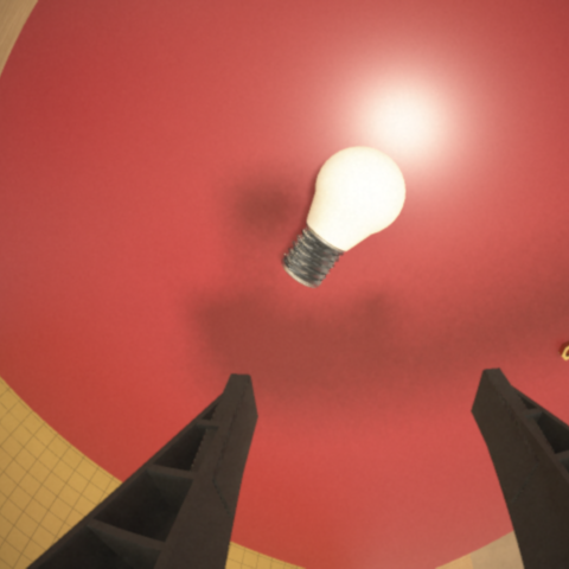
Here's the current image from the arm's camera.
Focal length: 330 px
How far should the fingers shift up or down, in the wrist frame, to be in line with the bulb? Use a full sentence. To bring the jaws onto the bulb vertically in the wrist view, the gripper should travel 42 mm up.
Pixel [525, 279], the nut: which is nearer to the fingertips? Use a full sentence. The hand is nearer to either pixel [525, 279] or the nut, and that one is pixel [525, 279].
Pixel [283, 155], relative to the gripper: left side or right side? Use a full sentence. Aligning the TCP with pixel [283, 155] requires a shift to the left.
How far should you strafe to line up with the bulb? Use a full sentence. The lateral move that lines the hand up with the bulb is 6 mm left.
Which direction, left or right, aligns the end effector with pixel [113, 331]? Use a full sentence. The lateral correction needed for pixel [113, 331] is to the left.
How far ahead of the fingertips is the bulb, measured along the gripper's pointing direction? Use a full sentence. Looking down the gripper's axis, the fingertips are behind the bulb by 73 mm.
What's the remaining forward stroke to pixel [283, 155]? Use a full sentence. Only counting the approach direction, pixel [283, 155] is forward of the fingertip plane by 115 mm.
